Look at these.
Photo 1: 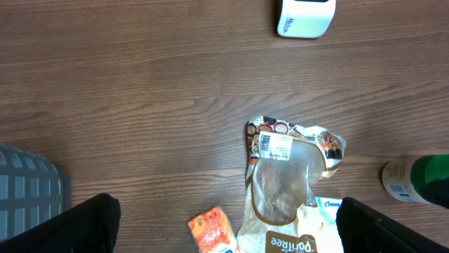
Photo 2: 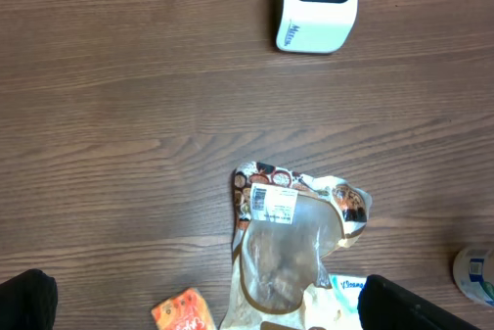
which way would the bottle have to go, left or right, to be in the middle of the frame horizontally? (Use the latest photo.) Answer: Left.
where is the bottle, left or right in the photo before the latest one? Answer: Right.
